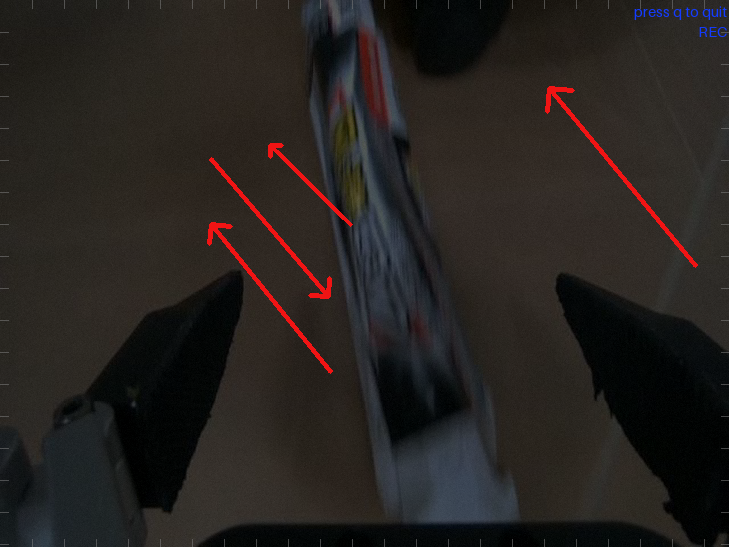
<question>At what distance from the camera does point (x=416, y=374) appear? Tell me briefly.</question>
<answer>The distance from the camera to point (x=416, y=374) is 152 millimetres.</answer>
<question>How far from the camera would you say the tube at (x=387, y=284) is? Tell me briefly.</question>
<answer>The z-distance from the camera to the tube at (x=387, y=284) is 161 millimetres.</answer>
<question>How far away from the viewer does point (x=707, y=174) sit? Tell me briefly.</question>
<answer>Point (x=707, y=174) lies at roughly 239 millimetres from the camera.</answer>
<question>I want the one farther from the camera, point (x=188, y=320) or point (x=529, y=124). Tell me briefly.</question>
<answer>Of point (x=188, y=320) and point (x=529, y=124), the one farther from the camera is point (x=529, y=124).</answer>
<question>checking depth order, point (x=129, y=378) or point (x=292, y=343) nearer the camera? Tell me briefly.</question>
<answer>Checking point (x=129, y=378) against point (x=292, y=343), the one with less depth is point (x=129, y=378).</answer>
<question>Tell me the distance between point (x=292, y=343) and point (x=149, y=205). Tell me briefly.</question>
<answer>The segment joining point (x=292, y=343) and point (x=149, y=205) has a length of 111 millimetres.</answer>
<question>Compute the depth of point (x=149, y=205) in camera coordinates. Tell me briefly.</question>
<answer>The distance between the lens and point (x=149, y=205) is 222 millimetres.</answer>
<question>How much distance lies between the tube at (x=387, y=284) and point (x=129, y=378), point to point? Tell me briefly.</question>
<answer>The segment joining the tube at (x=387, y=284) and point (x=129, y=378) has a length of 105 millimetres.</answer>
